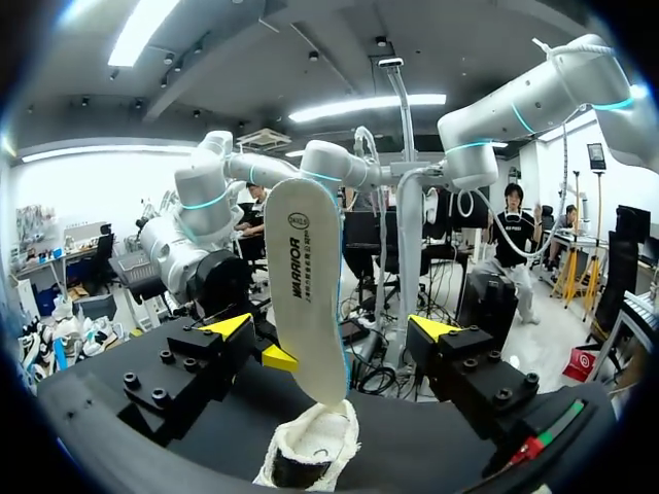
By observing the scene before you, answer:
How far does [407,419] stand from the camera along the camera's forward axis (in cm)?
24.2

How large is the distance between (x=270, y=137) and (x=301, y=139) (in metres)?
0.94

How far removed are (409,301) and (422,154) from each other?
15.711 ft

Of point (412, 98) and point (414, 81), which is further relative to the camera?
point (414, 81)

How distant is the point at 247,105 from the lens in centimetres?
370.6

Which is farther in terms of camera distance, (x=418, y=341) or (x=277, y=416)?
(x=277, y=416)

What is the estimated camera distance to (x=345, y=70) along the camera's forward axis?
2811 mm

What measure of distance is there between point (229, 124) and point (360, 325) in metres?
5.31

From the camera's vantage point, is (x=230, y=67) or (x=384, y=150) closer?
(x=230, y=67)

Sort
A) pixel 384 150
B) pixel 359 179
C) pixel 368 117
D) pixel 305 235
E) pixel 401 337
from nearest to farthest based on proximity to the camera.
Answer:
pixel 305 235 → pixel 359 179 → pixel 401 337 → pixel 368 117 → pixel 384 150

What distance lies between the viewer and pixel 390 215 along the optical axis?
1.23m

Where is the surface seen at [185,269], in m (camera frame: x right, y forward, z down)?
(-0.208, 0.260, 0.039)

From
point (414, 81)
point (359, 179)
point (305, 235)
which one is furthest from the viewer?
point (414, 81)

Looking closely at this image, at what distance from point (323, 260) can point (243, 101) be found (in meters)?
4.78

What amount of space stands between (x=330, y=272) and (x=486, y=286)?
132.9cm

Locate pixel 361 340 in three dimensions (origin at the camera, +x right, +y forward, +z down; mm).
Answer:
(169, 1114, 547)

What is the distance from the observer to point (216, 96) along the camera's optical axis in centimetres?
309.4

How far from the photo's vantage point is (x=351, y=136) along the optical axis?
476.1 centimetres

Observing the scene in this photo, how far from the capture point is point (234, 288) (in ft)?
0.80

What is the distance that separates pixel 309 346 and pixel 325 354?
0.72 inches

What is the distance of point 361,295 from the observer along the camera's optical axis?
5.039 feet

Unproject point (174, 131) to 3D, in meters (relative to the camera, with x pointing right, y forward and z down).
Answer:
(-3.274, 3.231, -2.310)

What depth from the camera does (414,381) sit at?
926 millimetres
